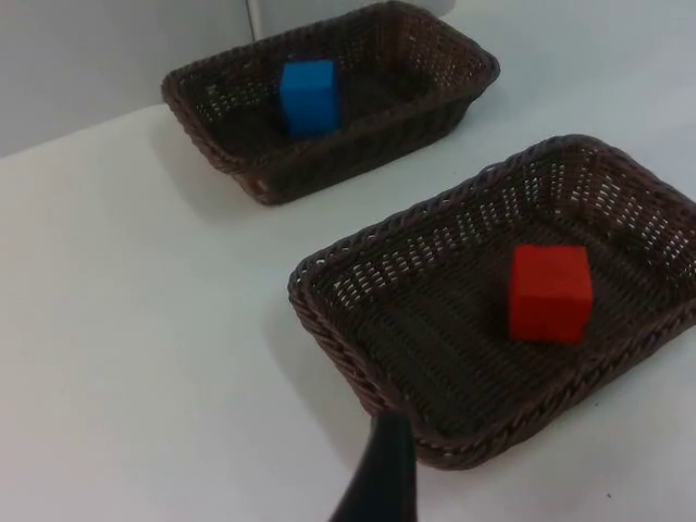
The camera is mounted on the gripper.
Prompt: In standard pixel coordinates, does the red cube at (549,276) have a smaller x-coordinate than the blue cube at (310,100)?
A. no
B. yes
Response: A.

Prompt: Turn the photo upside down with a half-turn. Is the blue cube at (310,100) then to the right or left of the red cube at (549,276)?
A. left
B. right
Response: B.

